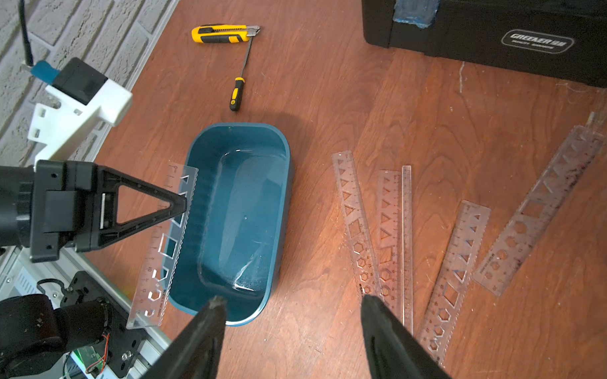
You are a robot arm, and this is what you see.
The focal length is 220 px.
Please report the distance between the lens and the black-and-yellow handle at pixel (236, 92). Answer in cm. 39.4 cm
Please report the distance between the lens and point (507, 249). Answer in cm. 27.1 cm
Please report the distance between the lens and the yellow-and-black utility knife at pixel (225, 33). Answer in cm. 42.8 cm
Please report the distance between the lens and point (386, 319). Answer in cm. 8.3 cm
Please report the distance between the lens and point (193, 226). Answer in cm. 35.5 cm
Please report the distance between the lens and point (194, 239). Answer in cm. 35.3 cm
